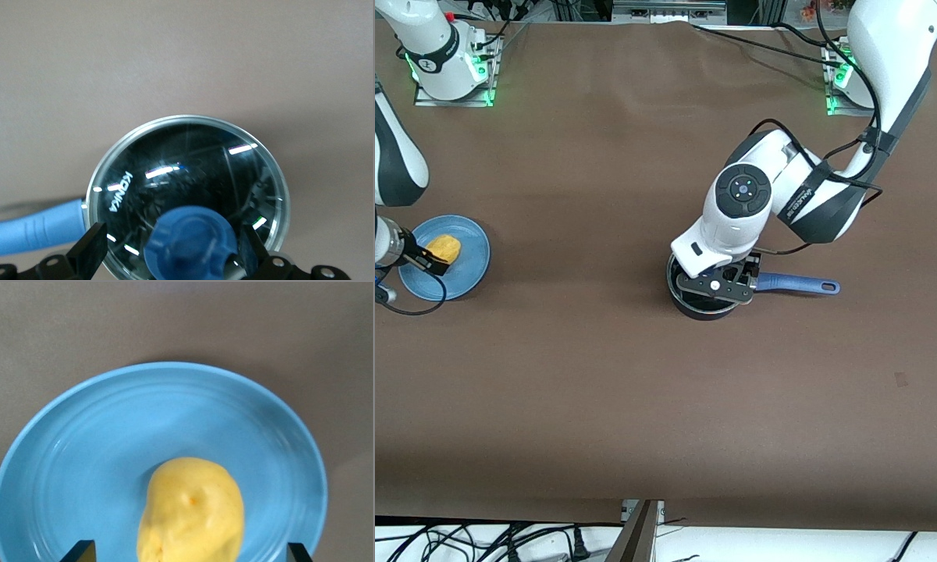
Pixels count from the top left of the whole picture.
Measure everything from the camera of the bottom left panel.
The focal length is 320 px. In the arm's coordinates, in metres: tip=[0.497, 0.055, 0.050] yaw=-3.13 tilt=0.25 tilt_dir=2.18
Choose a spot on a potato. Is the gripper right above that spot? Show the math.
Potato: pixel (190, 531)
Going straight down, the gripper lands at: (191, 533)
Gap right in the image: about -0.001 m
Gap up in the image: about 0.001 m
Image right, in the arm's axes = (cos(yaw), sin(yaw)) = (cos(-3.13), sin(-3.13)) = (-1.000, -0.012)
Image up, in the arm's axes = (-sin(yaw), cos(yaw)) = (0.012, -1.000)
Move = gap right * image right + gap up * image up = -0.001 * (-1.000, -0.012) + 0.001 * (0.012, -1.000) = (0.001, -0.001) m
New position = tip + move = (0.497, 0.055) + (0.001, -0.001) = (0.498, 0.054) m
Length of the move = sqrt(0.001^2 + (-0.001)^2) = 0.001 m
Lined up (within 0.02 m)? 0.001 < 0.02, so yes
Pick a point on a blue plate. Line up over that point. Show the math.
Blue plate: pixel (72, 472)
Going straight down, the gripper lands at: (191, 533)
Gap right in the image: about -0.069 m
Gap up in the image: about 0.025 m
Image right, in the arm's axes = (cos(yaw), sin(yaw)) = (cos(-3.13), sin(-3.13)) = (-1.000, -0.012)
Image up, in the arm's axes = (-sin(yaw), cos(yaw)) = (0.012, -1.000)
Move = gap right * image right + gap up * image up = -0.069 * (-1.000, -0.012) + 0.025 * (0.012, -1.000) = (0.069, -0.024) m
New position = tip + move = (0.497, 0.055) + (0.069, -0.024) = (0.566, 0.031) m
Length of the move = sqrt(0.069^2 + (-0.024)^2) = 0.073 m
Lined up already (within 0.02 m)? 0.073 >= 0.02, so no
